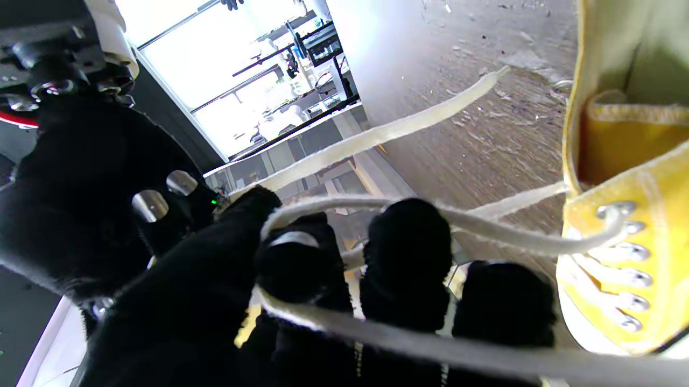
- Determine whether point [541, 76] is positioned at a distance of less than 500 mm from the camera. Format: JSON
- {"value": true}
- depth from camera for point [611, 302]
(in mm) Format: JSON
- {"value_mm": 149}
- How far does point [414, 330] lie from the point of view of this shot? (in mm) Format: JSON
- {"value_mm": 73}
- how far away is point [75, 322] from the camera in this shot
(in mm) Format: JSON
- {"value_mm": 765}
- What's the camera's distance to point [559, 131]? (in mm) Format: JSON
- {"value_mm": 215}
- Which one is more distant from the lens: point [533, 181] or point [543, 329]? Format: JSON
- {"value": "point [533, 181]"}
